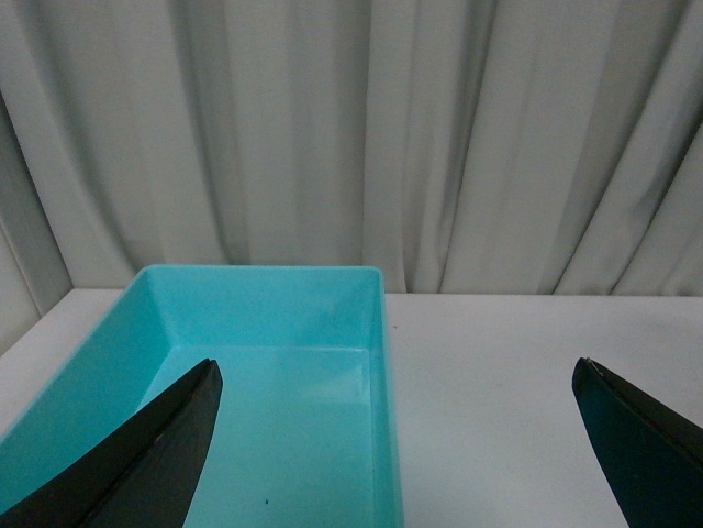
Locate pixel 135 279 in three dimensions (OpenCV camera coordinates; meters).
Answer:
(-0.209, 0.009, 0.423)

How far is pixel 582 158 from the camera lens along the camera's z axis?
48.5 centimetres

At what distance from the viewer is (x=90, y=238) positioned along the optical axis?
21.18 inches

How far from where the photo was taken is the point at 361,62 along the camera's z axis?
1.415ft

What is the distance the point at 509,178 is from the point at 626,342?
23.4cm

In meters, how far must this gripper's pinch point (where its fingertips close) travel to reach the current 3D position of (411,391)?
0.349

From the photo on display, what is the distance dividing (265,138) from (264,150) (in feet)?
0.044

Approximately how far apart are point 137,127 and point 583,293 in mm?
582

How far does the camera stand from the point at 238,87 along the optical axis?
431 mm

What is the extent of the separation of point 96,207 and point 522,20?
49.4cm

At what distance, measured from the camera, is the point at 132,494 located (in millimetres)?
67

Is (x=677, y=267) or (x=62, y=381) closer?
(x=62, y=381)

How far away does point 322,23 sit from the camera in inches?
16.07

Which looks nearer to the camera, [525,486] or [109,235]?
[525,486]

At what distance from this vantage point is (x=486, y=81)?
428 mm

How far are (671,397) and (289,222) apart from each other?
17.31 inches

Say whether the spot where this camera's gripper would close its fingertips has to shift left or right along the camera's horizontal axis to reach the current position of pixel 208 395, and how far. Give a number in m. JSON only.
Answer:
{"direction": "left", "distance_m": 0.039}

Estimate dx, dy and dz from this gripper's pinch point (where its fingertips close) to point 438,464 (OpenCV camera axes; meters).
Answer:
(0.064, 0.140, 0.262)

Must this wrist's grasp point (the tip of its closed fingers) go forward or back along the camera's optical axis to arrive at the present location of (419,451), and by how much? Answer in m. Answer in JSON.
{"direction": "forward", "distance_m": 0.272}

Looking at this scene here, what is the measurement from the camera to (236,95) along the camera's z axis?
43.5cm

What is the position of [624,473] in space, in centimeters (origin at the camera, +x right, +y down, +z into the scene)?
(5.4, 4.0, 8.5)

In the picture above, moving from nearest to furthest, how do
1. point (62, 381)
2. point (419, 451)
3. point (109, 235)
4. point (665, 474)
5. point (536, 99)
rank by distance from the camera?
point (665, 474) < point (62, 381) < point (419, 451) < point (536, 99) < point (109, 235)

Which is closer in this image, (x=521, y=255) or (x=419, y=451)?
(x=419, y=451)

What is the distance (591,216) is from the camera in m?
0.526

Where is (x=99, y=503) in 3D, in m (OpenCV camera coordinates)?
(-0.035, 0.032, 0.060)

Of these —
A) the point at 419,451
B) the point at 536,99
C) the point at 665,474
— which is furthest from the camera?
the point at 536,99

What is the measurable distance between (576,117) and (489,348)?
0.847 ft
